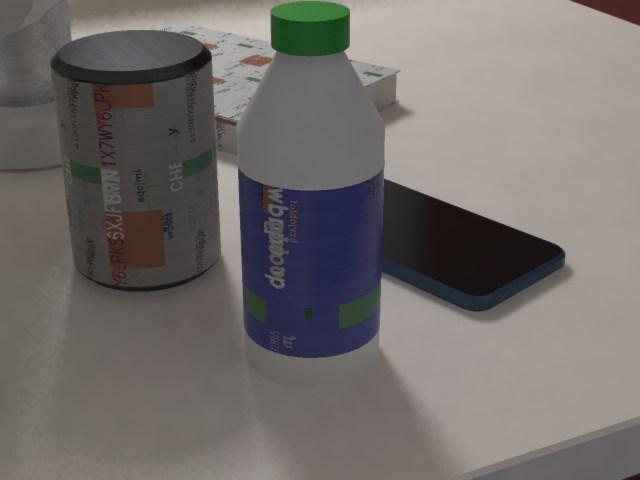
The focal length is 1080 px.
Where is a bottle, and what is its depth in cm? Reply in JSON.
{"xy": [311, 206], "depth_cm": 40.8}
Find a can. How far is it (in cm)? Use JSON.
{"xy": [138, 157], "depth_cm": 48.3}
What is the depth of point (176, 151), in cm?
48.9
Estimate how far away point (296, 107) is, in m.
0.399
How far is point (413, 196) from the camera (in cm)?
59.7
